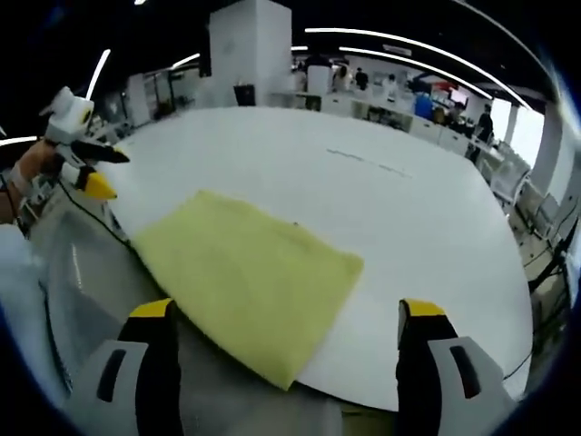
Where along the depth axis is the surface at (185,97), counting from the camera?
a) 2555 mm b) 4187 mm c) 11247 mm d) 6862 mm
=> b
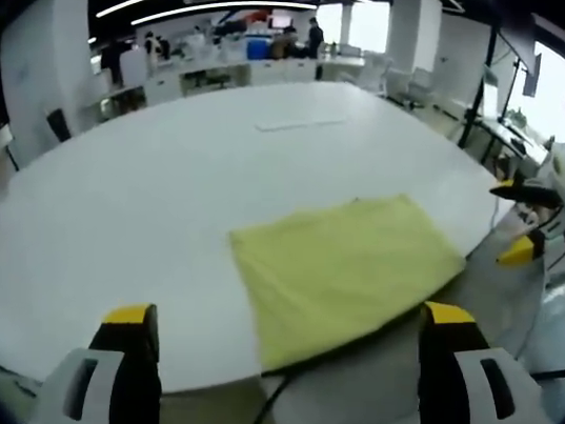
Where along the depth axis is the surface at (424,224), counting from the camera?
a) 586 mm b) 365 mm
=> b
